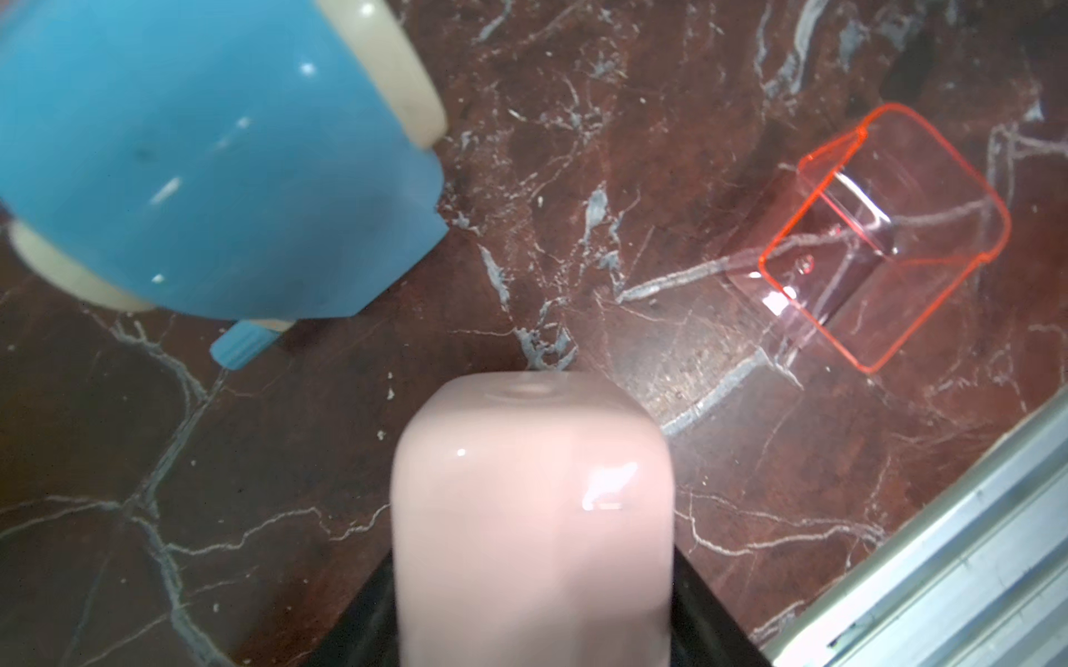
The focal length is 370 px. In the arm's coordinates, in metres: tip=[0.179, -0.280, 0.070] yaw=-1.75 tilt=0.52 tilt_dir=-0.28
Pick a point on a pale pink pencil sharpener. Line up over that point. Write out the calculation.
Pale pink pencil sharpener: at (531, 519)
Going straight down, the gripper lands at: (534, 542)
Error right in the image ~ -0.003 m
Error up in the image ~ 0.017 m
Image right, in the arm's axes = (cos(yaw), sin(yaw)) = (cos(-1.75), sin(-1.75)) = (-0.178, -0.984)
Image up, in the arm's axes = (-sin(yaw), cos(yaw)) = (0.984, -0.178)
Move = error right * image right + error up * image up = -0.003 * (-0.178, -0.984) + 0.017 * (0.984, -0.178) = (0.017, 0.000) m
Target = tip + move = (0.179, -0.280) + (0.017, 0.000) = (0.196, -0.280) m
Length of the move = sqrt(0.017**2 + 0.000**2) = 0.017 m
Lined up already (within 0.02 m)? 0.017 < 0.02, so yes
